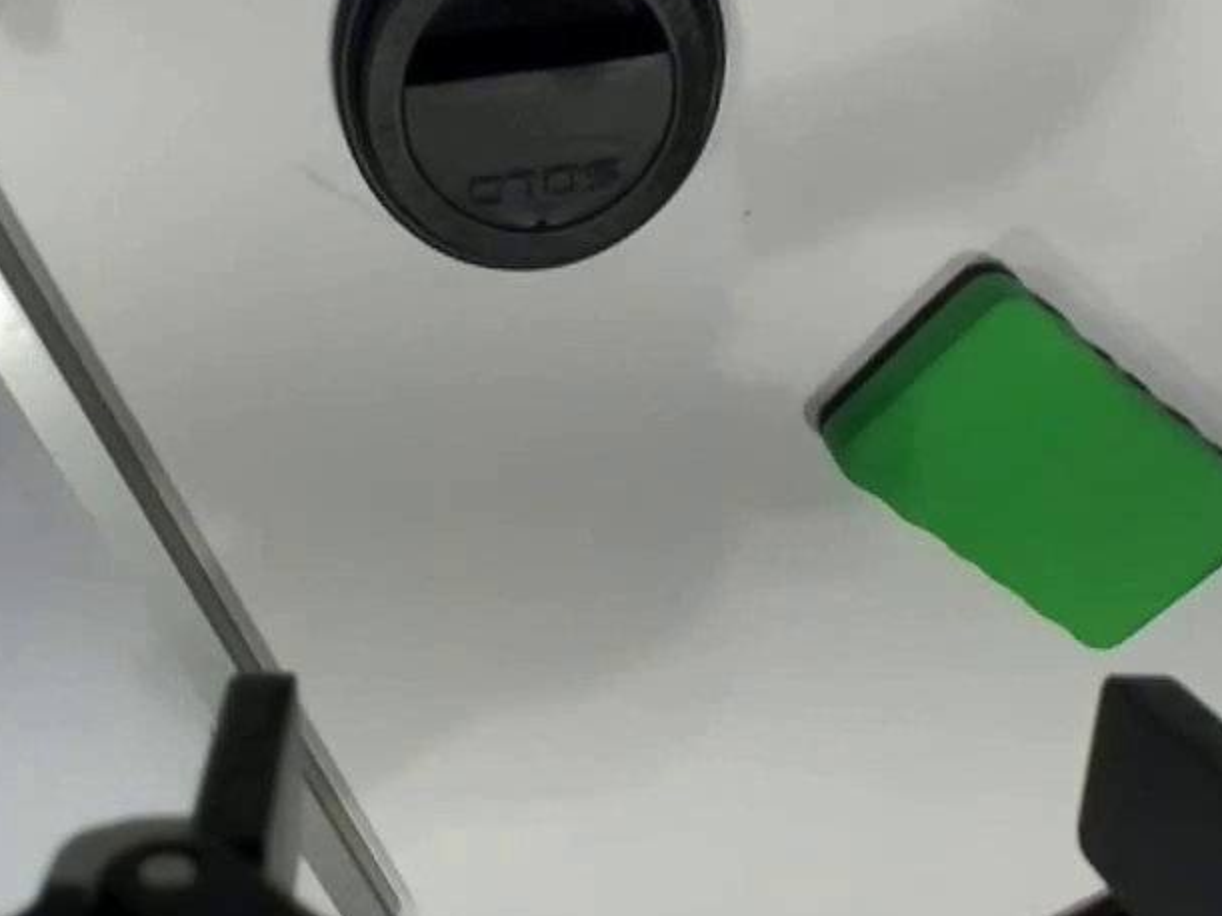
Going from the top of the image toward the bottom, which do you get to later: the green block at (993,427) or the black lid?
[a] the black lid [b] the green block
[b] the green block
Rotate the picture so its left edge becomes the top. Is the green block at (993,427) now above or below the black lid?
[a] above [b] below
[b] below
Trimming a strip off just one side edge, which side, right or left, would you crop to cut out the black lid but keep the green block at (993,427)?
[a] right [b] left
[b] left
